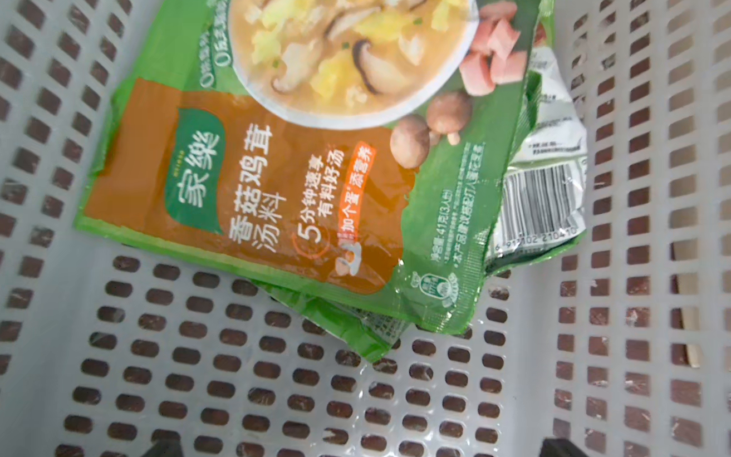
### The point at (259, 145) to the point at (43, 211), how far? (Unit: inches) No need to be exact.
3

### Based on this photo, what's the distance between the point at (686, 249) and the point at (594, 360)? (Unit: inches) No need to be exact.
2

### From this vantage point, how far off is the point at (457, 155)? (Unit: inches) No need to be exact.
5

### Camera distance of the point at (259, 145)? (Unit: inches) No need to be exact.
6

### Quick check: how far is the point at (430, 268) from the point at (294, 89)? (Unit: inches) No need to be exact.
3

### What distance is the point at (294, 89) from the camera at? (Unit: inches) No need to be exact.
6

